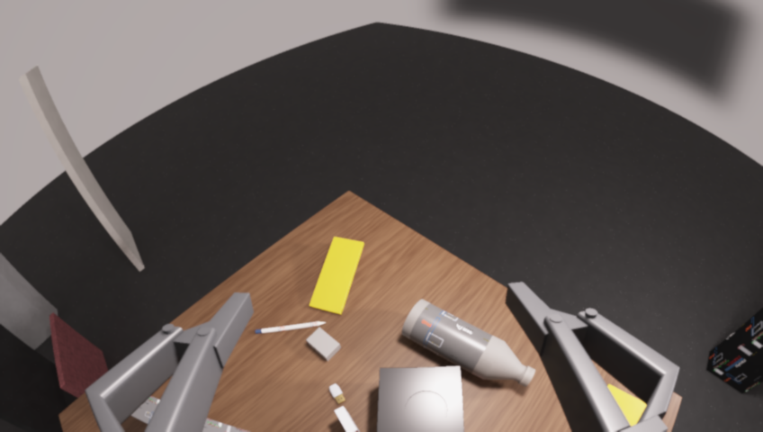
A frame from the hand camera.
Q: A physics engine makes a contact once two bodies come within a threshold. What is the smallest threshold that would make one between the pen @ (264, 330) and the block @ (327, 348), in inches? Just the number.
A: 0.4
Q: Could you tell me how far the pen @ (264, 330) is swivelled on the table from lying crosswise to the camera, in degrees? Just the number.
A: 10
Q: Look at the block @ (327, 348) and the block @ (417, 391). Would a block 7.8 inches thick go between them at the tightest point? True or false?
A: false
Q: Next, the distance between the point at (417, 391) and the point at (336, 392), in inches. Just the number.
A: 5.4
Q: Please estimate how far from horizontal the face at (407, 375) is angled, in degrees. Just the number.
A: 0
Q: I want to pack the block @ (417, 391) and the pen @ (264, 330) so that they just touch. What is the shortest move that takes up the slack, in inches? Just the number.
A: 5.7
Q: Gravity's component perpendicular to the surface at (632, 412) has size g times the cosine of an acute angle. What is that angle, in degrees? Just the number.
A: 0
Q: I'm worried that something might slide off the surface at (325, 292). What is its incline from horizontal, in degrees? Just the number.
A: 12
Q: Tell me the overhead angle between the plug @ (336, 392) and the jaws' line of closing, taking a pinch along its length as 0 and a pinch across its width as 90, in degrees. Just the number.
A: 61
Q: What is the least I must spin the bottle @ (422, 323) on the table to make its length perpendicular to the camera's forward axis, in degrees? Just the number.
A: 36
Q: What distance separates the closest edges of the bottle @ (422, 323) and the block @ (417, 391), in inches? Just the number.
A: 0.7
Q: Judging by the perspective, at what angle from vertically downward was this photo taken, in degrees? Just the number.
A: 45
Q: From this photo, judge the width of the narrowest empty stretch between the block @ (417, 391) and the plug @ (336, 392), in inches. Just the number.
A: 2.1
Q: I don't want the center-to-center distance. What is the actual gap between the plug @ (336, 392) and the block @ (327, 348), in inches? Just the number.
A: 1.7
